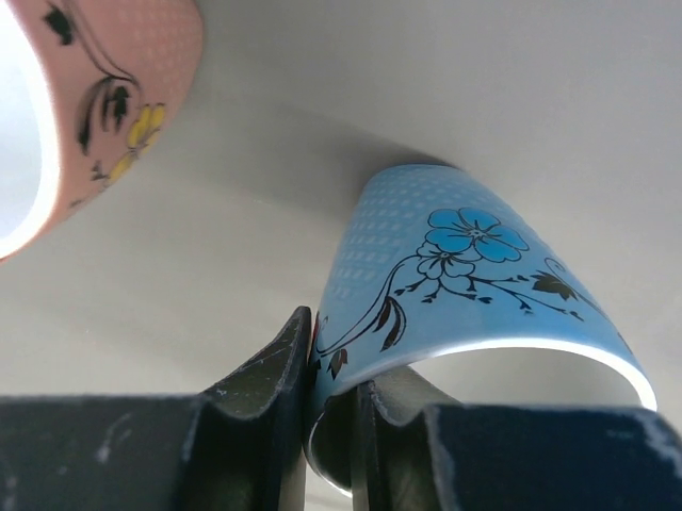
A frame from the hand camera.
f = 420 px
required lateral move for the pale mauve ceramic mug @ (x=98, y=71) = left
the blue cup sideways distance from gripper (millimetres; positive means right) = +27
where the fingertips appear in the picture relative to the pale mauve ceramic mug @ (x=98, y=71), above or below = below
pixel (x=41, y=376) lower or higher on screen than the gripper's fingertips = lower
